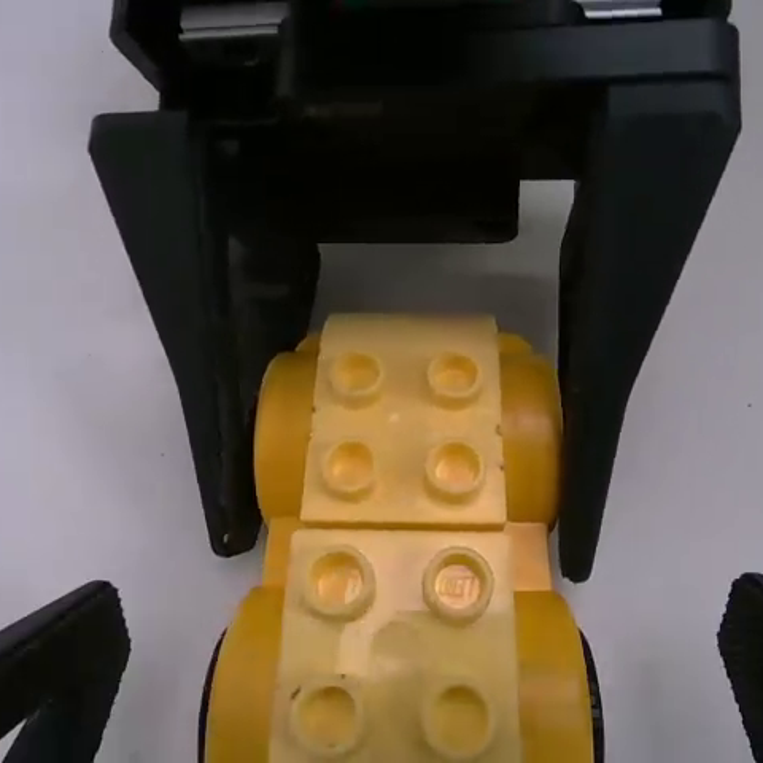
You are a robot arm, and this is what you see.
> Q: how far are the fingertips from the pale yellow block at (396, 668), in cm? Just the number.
1.1
